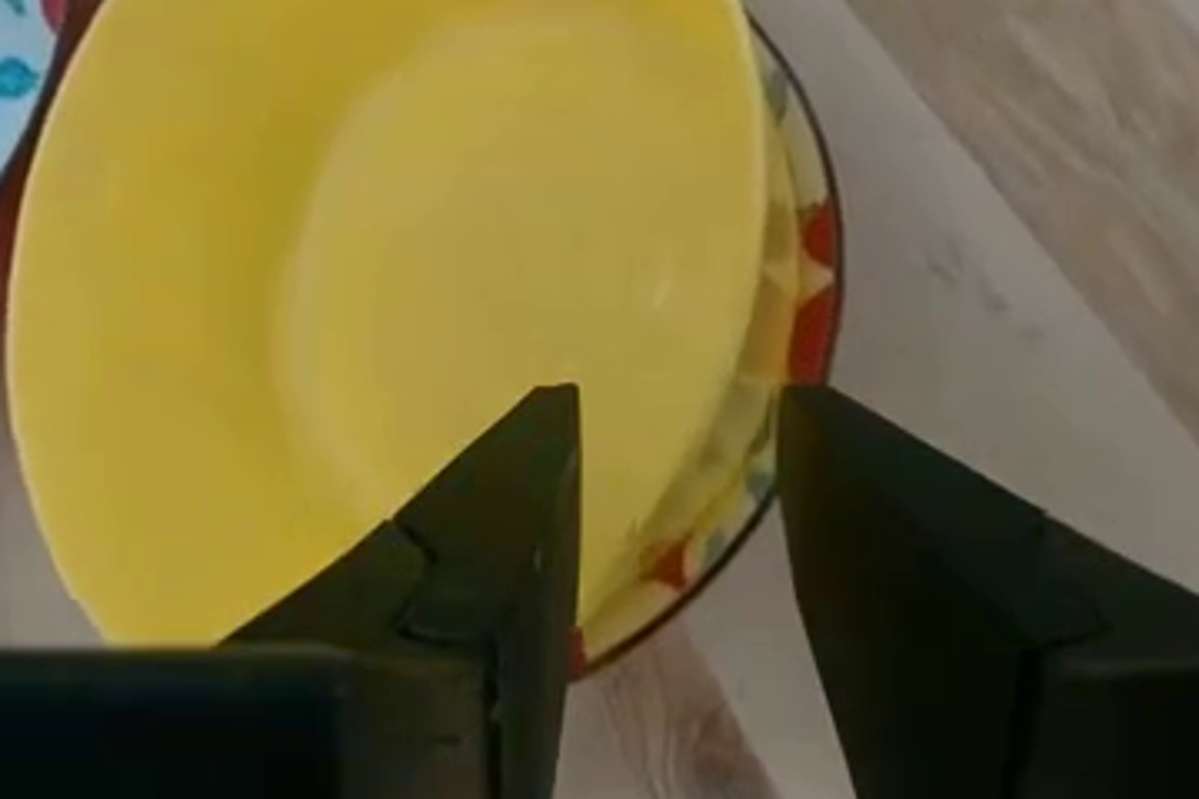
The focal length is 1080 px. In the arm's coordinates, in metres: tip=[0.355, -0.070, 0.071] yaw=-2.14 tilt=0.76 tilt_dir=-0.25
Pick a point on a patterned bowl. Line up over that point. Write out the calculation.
Patterned bowl: pixel (817, 248)
Going straight down, the gripper lands at: (791, 527)
Error right in the picture ≈ 0.013 m
Error up in the picture ≈ 0.027 m
Picture right, in the arm's axes = (cos(yaw), sin(yaw)) = (cos(-2.14), sin(-2.14)) = (-0.539, -0.842)
Picture up, in the arm's axes = (-sin(yaw), cos(yaw)) = (0.842, -0.539)
Move = error right × picture right + error up × picture up = 0.013 × (-0.539, -0.842) + 0.027 × (0.842, -0.539) = (0.016, -0.025) m
New position = tip + move = (0.355, -0.070) + (0.016, -0.025) = (0.371, -0.095) m
Length of the move = √(0.016² + (-0.025)²) = 0.030 m
Lined up before moving (within 0.02 m)? 0.030 ≥ 0.02, so no
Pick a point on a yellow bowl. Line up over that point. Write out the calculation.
Yellow bowl: pixel (417, 211)
Going straight down, the gripper lands at: (791, 527)
Error right in the picture ≈ -0.051 m
Error up in the picture ≈ 0.046 m
Picture right, in the arm's axes = (cos(yaw), sin(yaw)) = (cos(-2.14), sin(-2.14)) = (-0.539, -0.842)
Picture up, in the arm's axes = (-sin(yaw), cos(yaw)) = (0.842, -0.539)
Move = error right × picture right + error up × picture up = -0.051 × (-0.539, -0.842) + 0.046 × (0.842, -0.539) = (0.066, 0.018) m
New position = tip + move = (0.355, -0.070) + (0.066, 0.018) = (0.421, -0.052) m
Length of the move = √(0.066² + 0.018²) = 0.068 m
Lined up before moving (within 0.02 m)? 0.068 ≥ 0.02, so no
